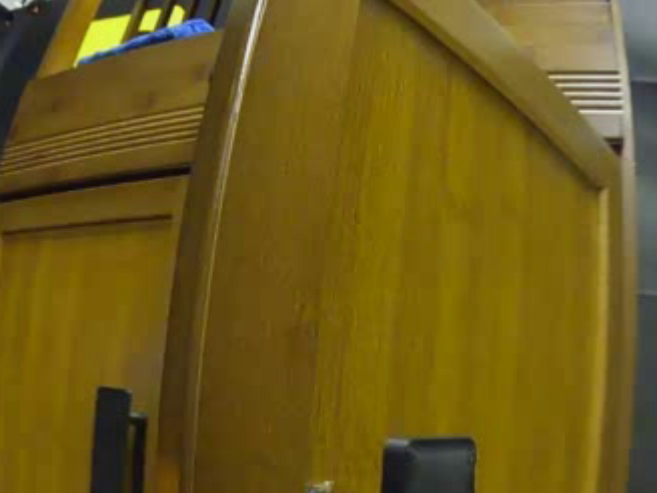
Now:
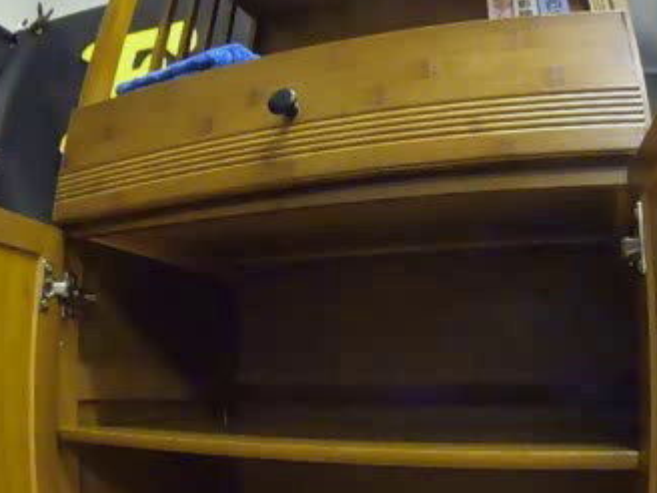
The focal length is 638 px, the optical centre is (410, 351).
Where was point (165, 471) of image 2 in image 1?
hidden
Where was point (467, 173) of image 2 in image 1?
hidden
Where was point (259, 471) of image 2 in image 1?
hidden
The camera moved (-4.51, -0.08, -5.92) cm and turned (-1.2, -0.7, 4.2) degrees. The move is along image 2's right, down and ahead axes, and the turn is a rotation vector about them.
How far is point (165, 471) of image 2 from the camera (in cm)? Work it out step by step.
Same point in image 1: hidden, so can't triangulate
Estimated depth ~ 70.9 cm
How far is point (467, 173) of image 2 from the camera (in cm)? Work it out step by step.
Same point in image 1: hidden, so can't triangulate
Estimated depth ~ 45.9 cm
